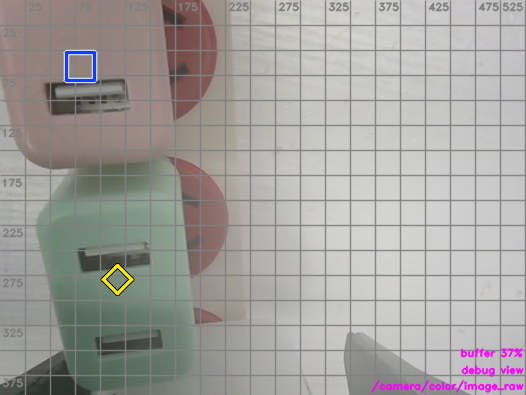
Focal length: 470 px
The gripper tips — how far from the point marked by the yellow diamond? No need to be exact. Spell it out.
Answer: sixty-seven millimetres
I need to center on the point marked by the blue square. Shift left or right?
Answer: left
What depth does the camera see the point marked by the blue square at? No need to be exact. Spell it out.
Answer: seventy-five millimetres
